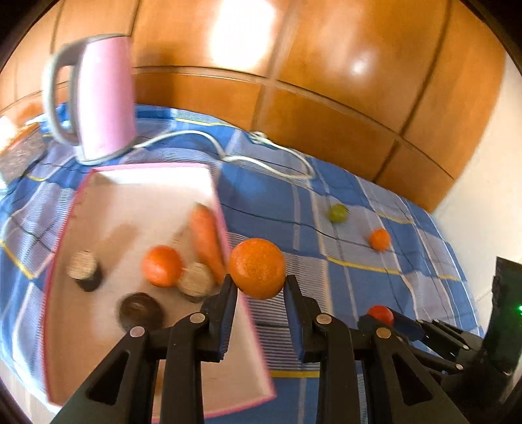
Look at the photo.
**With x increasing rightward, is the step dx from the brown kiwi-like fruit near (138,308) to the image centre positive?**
Yes

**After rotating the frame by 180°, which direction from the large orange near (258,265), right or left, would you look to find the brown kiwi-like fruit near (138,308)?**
Right

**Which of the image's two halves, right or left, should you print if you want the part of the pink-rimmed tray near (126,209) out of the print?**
Right

